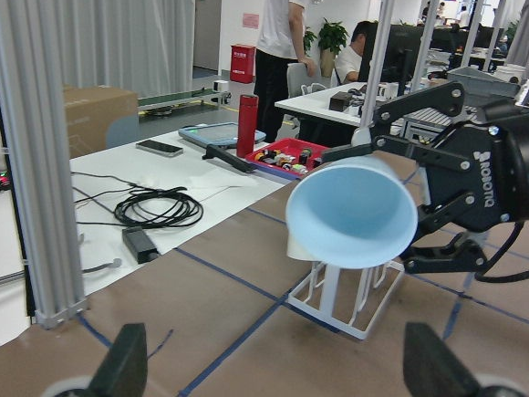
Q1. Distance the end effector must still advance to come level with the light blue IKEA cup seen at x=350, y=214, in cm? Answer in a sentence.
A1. The forward distance from the fingertips along the approach axis to the light blue IKEA cup seen at x=350, y=214 is 16.4 cm.

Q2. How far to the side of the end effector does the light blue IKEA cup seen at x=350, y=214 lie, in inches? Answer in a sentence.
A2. The sideways correction needed to align the end effector with the light blue IKEA cup seen at x=350, y=214 is 2.6 in right.

